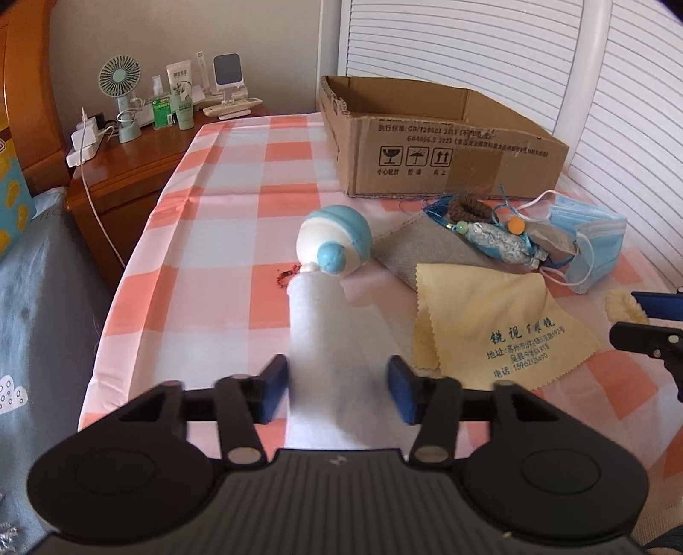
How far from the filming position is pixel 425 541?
3.7 centimetres

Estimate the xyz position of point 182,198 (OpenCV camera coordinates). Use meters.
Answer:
(-0.149, -0.085, 0.271)

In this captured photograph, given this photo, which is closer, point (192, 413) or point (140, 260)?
point (192, 413)

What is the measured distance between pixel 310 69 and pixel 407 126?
0.89 meters

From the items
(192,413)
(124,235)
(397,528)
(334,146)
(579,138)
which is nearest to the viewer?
(397,528)

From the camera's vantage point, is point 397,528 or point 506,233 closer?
point 397,528

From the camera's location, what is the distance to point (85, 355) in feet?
1.22

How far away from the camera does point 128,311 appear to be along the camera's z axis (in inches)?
7.28

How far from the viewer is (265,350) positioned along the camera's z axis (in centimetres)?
17.6

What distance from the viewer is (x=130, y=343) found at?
16.6 cm

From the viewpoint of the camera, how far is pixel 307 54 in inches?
32.54

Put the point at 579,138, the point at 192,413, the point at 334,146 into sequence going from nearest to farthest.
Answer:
the point at 192,413 < the point at 334,146 < the point at 579,138

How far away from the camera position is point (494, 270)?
201 millimetres

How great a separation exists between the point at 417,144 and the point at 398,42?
66.2 cm

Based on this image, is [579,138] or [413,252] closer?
[413,252]

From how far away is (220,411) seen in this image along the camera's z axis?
7.6 centimetres

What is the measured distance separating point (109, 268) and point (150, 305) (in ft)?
1.58

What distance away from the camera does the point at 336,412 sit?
0.386ft

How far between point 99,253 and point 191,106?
14.08 inches

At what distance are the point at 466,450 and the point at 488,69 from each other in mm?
685

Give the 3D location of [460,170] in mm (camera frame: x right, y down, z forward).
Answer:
(115, -109, 270)

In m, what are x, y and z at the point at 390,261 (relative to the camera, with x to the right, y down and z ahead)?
(0.036, -0.018, 0.220)

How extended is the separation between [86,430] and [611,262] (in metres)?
0.37
